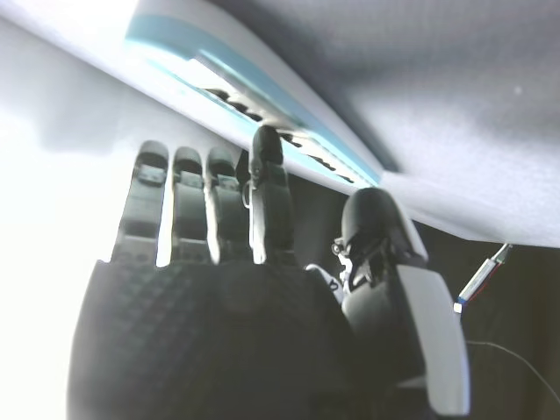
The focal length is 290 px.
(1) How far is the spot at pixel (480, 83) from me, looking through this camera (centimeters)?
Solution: approx. 9.3cm
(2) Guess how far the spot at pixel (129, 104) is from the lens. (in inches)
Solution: approx. 21.7in
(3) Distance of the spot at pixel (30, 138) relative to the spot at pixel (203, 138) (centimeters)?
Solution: approx. 34.9cm
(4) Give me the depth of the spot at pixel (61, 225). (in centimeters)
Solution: approx. 51.7cm
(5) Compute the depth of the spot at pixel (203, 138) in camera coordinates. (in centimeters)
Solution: approx. 73.0cm
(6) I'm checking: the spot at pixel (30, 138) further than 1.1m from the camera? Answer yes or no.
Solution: no
